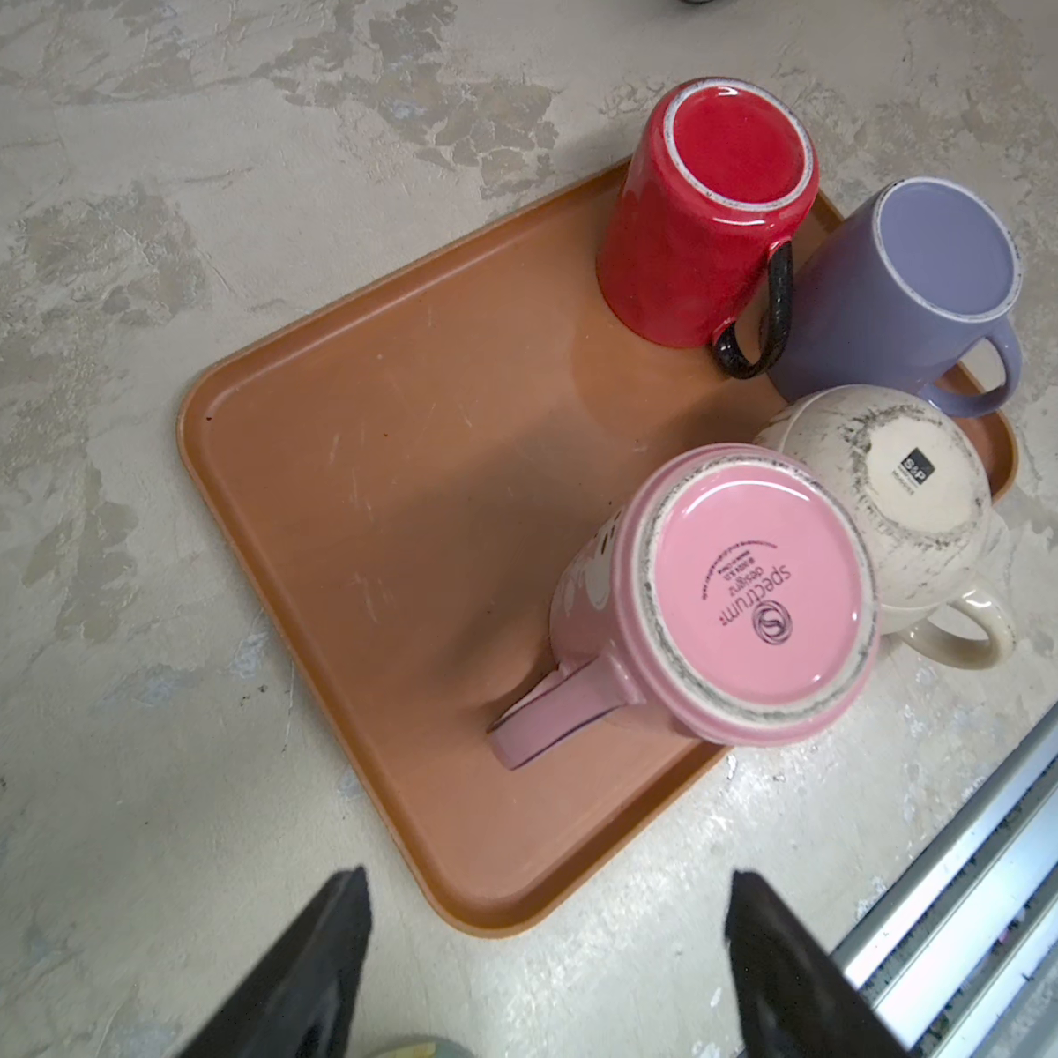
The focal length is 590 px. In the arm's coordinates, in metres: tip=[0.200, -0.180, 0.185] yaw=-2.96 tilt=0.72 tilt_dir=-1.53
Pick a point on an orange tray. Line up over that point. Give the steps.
Orange tray: at (414, 446)
Where the gripper would land: (497, 753)
Error right in the picture ≈ -0.039 m
Error up in the picture ≈ 0.127 m
Picture right, in the arm's axes = (cos(yaw), sin(yaw)) = (cos(-2.96), sin(-2.96)) = (-0.984, -0.181)
Picture up, in the arm's axes = (-sin(yaw), cos(yaw)) = (0.181, -0.984)
Move = error right * picture right + error up * picture up = -0.039 * (-0.984, -0.181) + 0.127 * (0.181, -0.984) = (0.061, -0.118) m
New position = tip + move = (0.200, -0.180) + (0.061, -0.118) = (0.261, -0.298) m
Distance to move = sqrt(0.061^2 + (-0.118)^2) = 0.133 m
Lined up before moving (within 0.02 m)? 0.133 >= 0.02, so no
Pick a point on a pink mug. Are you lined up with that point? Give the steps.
Pink mug: at (714, 600)
Where the gripper would land: (497, 753)
Error right in the picture ≈ 0.059 m
Error up in the picture ≈ 0.045 m
Picture right, in the arm's axes = (cos(yaw), sin(yaw)) = (cos(-2.96), sin(-2.96)) = (-0.984, -0.181)
Picture up, in the arm's axes = (-sin(yaw), cos(yaw)) = (0.181, -0.984)
Move = error right * picture right + error up * picture up = 0.059 * (-0.984, -0.181) + 0.045 * (0.181, -0.984) = (-0.050, -0.055) m
New position = tip + move = (0.200, -0.180) + (-0.050, -0.055) = (0.150, -0.235) m
Distance to move = sqrt((-0.050)^2 + (-0.055)^2) = 0.074 m
Lined up (within 0.02 m)? 0.074 >= 0.02, so no
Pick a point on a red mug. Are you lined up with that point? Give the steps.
Red mug: at (719, 185)
Where the gripper would land: (497, 753)
Error right in the picture ≈ 0.095 m
Error up in the picture ≈ 0.222 m
Picture right, in the arm's axes = (cos(yaw), sin(yaw)) = (cos(-2.96), sin(-2.96)) = (-0.984, -0.181)
Picture up, in the arm's axes = (-sin(yaw), cos(yaw)) = (0.181, -0.984)
Move = error right * picture right + error up * picture up = 0.095 * (-0.984, -0.181) + 0.222 * (0.181, -0.984) = (-0.053, -0.236) m
New position = tip + move = (0.200, -0.180) + (-0.053, -0.236) = (0.147, -0.416) m
Distance to move = sqrt((-0.053)^2 + (-0.236)^2) = 0.242 m
Lined up (within 0.02 m)? 0.242 >= 0.02, so no
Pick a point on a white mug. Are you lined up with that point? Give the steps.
White mug: at (890, 457)
Where the gripper would land: (497, 753)
Error right in the picture ≈ 0.146 m
Error up in the picture ≈ 0.099 m
Picture right, in the arm's axes = (cos(yaw), sin(yaw)) = (cos(-2.96), sin(-2.96)) = (-0.984, -0.181)
Picture up, in the arm's axes = (-sin(yaw), cos(yaw)) = (0.181, -0.984)
Move = error right * picture right + error up * picture up = 0.146 * (-0.984, -0.181) + 0.099 * (0.181, -0.984) = (-0.126, -0.124) m
New position = tip + move = (0.200, -0.180) + (-0.126, -0.124) = (0.074, -0.304) m
Distance to move = sqrt((-0.126)^2 + (-0.124)^2) = 0.177 m
Lined up (within 0.02 m)? 0.177 >= 0.02, so no
